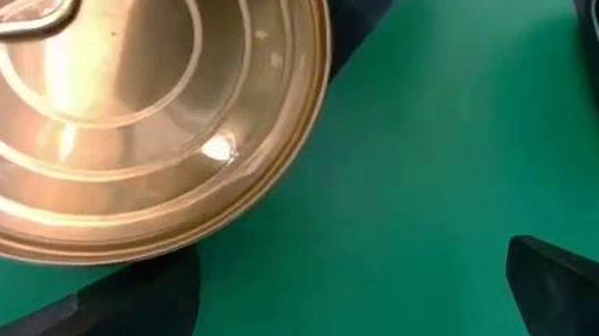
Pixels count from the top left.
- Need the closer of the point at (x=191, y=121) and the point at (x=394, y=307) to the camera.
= point at (x=191, y=121)
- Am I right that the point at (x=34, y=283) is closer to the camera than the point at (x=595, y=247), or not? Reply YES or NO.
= YES
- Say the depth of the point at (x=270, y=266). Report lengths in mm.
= 111
